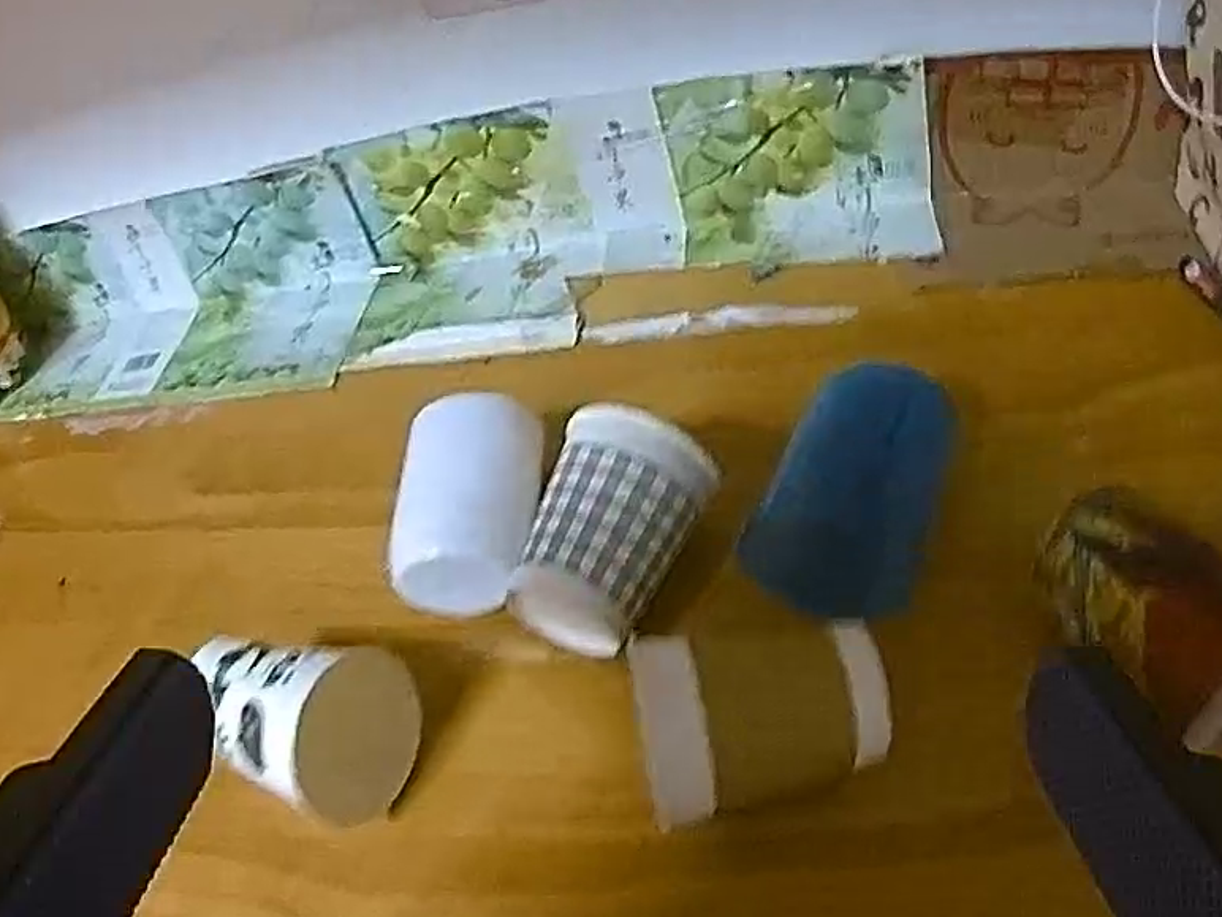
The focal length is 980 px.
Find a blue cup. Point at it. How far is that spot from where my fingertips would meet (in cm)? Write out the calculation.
Where the fingertips would meet: at (631, 641), depth ≈ 12.9 cm
Blue cup: at (850, 490), depth ≈ 37.1 cm
Forward = object depth - fingertip depth = 37.1 - 12.9 = 24.2 cm
Right of the fingertips ≈ 8.7 cm
Down from the fingertips ≈ 0.9 cm
Straight-line distance = sqrt(forward^2 + right^2 + down^2) = sqrt(24.2^2 + 8.7^2 + 0.9^2) = 25.7 cm
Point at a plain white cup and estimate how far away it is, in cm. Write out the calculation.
Location: (462, 506)
Edge pixels: (440, 616), (489, 393)
Apparent size = sqrt((489 - 440)^2 + (616 - 393)^2) = 228 px
Physical size ≈ 10.4 cm
Distance = focal length * physical size / apparent size = 980 * 10.4 / 228 = 44.7 cm
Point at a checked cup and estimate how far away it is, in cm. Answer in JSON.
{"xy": [618, 525], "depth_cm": 37.8}
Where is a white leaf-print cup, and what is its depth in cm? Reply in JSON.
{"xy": [312, 730], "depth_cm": 32.5}
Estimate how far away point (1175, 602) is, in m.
0.278
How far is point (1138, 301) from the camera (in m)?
0.475
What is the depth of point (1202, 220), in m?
0.492
